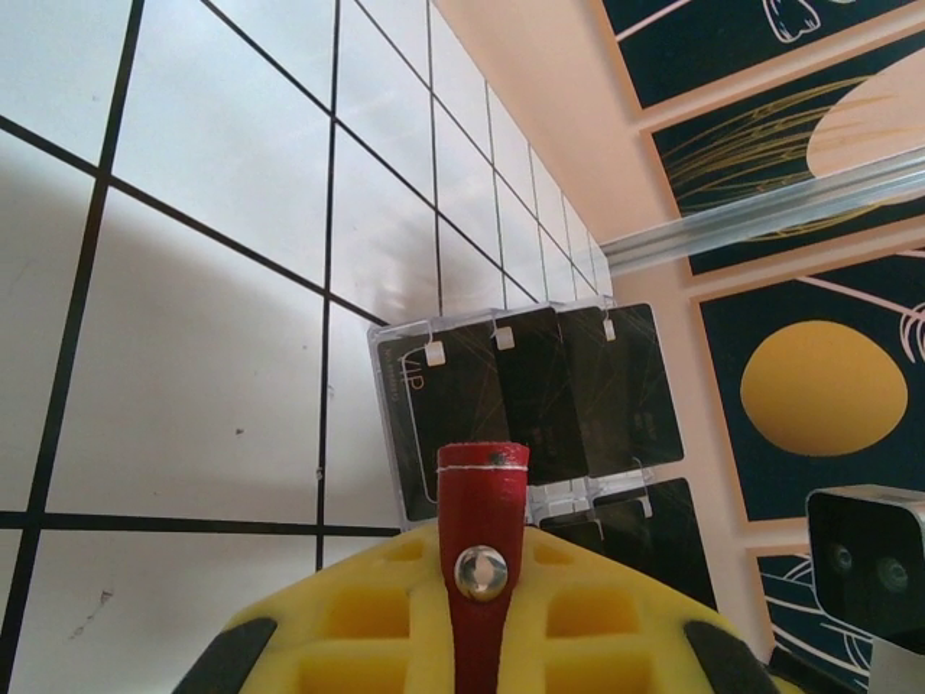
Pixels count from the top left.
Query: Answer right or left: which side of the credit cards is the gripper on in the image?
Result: left
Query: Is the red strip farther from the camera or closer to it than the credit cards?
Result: closer
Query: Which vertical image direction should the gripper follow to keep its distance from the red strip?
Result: down
